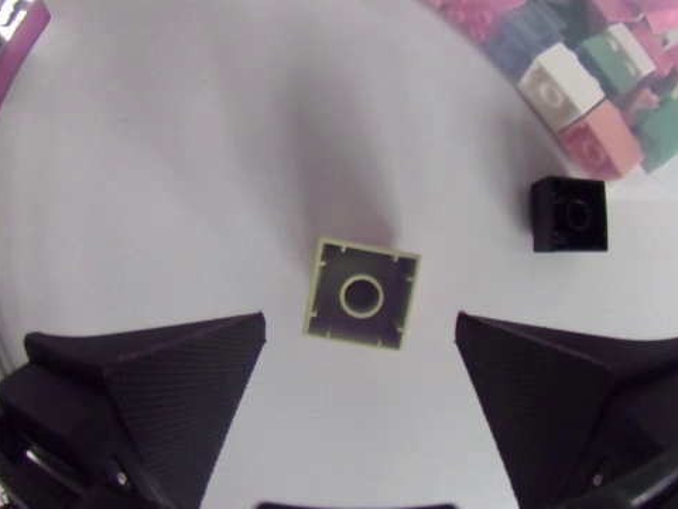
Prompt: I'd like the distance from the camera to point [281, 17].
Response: 14.6 centimetres.

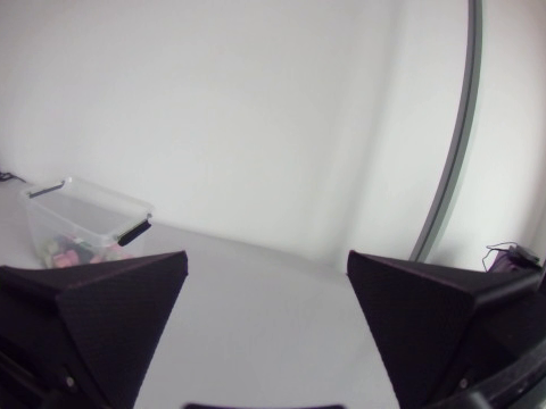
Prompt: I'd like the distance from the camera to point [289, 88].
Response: 71.3 centimetres.

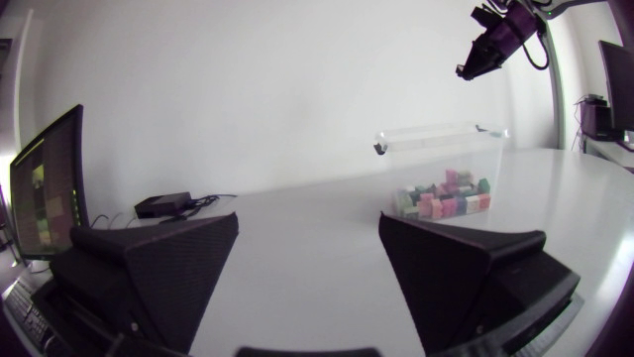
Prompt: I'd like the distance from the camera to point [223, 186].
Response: 83.4 centimetres.

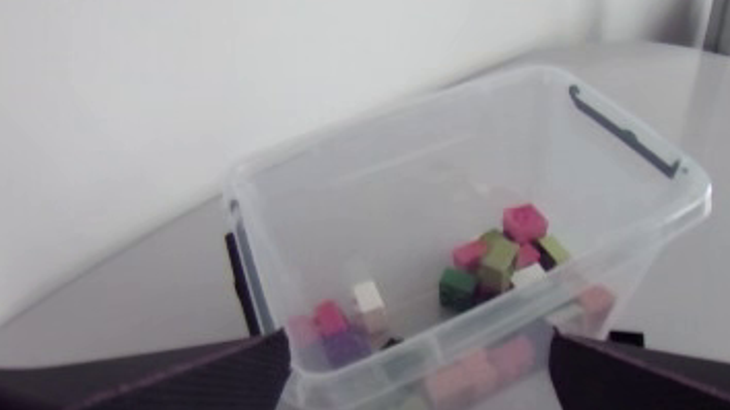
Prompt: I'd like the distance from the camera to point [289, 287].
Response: 34.4 centimetres.

